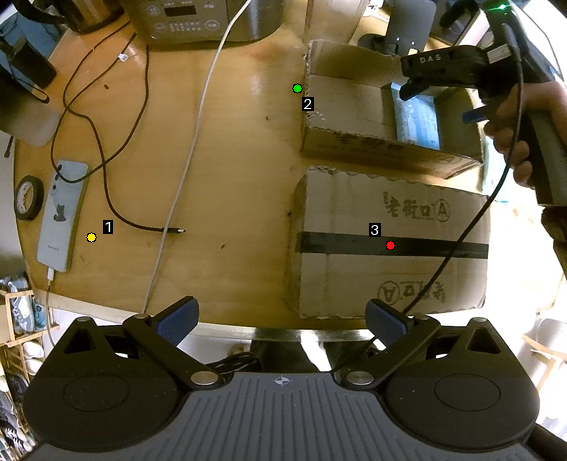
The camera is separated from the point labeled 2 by 31.5 centimeters.
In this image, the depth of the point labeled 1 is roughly 28.7 centimeters.
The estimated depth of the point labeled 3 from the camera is 22.4 centimeters.
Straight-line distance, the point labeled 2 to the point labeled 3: 23.9 centimeters.
